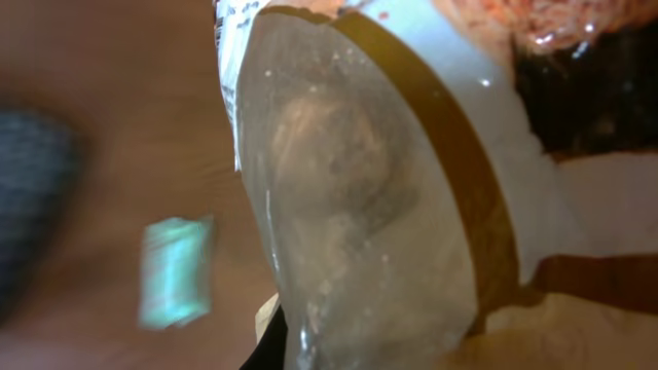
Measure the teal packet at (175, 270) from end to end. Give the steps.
Actual size: about 13.9 cm
Endpoints: (174, 323), (177, 218)
Apparent size = sqrt((177 - 174)^2 + (323 - 218)^2) = 105 px
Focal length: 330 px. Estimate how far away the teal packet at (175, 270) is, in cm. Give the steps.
Distance = focal length * actual size / apparent size = 330 * 13.9 / 105 = 43.7 cm
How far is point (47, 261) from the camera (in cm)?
51.7
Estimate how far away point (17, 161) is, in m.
0.444
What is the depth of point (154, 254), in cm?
46.3
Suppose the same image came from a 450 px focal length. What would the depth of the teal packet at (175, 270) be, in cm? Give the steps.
Distance = focal length * actual size / apparent size = 450 * 13.9 / 105 = 59.6 cm
